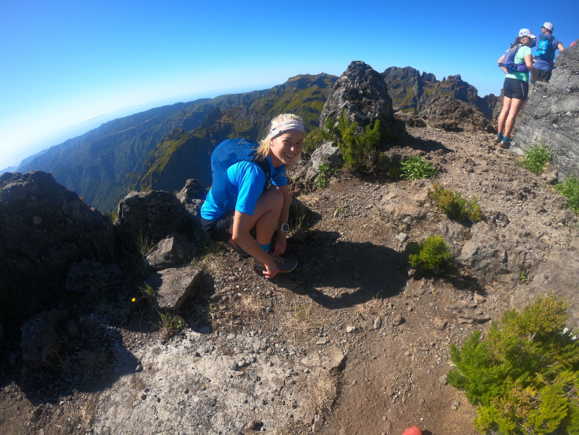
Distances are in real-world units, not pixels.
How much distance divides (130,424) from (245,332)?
1401 mm

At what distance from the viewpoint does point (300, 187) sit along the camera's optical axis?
622 cm

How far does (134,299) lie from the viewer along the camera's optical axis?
3.60 metres

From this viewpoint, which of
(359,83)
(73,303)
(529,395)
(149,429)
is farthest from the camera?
(359,83)

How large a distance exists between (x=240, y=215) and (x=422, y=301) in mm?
2661

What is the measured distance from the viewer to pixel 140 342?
3.32 metres

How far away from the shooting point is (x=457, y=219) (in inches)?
168

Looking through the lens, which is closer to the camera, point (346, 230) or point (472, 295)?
point (472, 295)

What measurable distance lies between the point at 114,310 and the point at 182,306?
93 centimetres

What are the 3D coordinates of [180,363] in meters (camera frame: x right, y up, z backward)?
(-1.27, -1.70, -3.09)

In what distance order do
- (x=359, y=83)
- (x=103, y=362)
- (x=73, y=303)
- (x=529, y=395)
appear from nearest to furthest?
(x=529, y=395), (x=103, y=362), (x=73, y=303), (x=359, y=83)

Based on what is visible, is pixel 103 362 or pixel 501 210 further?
pixel 501 210

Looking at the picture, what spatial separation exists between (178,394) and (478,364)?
3.01 meters

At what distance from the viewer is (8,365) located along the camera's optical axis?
3.15 m

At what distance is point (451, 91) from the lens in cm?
7681

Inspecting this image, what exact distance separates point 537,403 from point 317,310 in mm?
2236

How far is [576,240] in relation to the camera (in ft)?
12.4

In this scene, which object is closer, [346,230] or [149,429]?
[149,429]

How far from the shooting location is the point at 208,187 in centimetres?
716

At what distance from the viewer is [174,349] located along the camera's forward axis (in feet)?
10.6

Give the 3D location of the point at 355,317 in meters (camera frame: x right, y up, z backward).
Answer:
(0.88, -1.34, -3.53)

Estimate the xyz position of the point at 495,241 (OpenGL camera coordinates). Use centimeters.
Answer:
(279, -33, -360)

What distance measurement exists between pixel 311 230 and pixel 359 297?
1.48 meters
